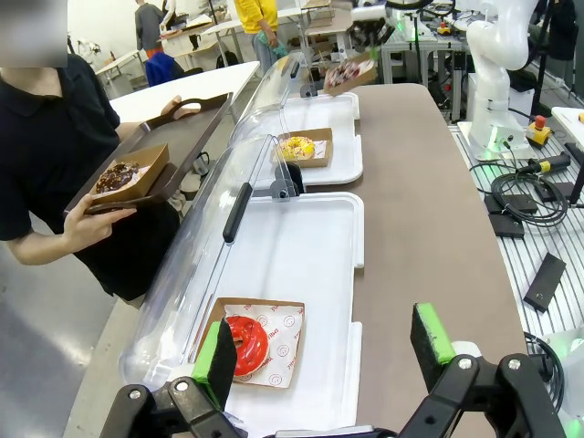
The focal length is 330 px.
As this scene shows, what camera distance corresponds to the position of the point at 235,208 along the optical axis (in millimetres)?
420

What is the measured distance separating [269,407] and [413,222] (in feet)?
1.347

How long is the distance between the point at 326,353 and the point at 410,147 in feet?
1.820

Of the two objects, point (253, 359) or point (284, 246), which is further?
point (284, 246)

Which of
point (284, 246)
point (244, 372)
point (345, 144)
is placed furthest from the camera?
point (345, 144)

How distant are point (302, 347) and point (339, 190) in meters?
0.354

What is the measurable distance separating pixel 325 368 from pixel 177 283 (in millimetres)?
275

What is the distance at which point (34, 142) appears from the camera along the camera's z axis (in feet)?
1.440

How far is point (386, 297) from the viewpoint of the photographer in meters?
0.482

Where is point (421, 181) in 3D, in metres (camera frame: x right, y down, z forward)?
(0.293, -0.097, 0.669)

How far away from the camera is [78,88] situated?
1.671ft

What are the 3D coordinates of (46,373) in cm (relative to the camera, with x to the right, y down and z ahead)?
(-128.7, 79.8, 133.3)

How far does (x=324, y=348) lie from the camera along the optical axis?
430mm

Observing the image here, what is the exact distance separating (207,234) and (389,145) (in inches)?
19.11

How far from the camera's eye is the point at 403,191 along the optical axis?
65.1cm

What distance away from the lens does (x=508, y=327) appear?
16.22 inches

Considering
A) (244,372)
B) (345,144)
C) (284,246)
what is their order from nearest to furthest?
(244,372) < (284,246) < (345,144)

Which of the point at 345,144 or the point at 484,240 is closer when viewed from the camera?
the point at 484,240

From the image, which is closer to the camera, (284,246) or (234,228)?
(234,228)

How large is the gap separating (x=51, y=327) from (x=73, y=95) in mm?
1660

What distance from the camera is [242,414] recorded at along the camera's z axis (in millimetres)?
360

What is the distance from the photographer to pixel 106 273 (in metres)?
0.650

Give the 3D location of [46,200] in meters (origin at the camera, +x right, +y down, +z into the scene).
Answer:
(-0.435, -0.047, 0.493)
